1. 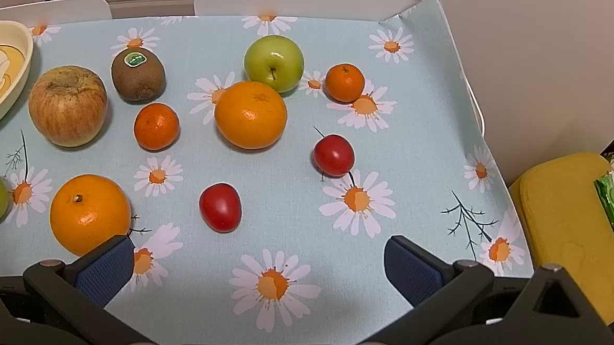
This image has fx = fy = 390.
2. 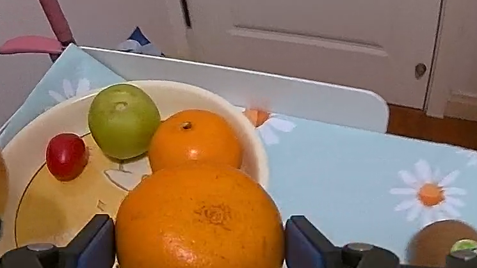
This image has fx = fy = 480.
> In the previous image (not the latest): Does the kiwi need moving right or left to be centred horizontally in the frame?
right
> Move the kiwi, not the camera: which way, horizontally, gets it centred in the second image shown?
left
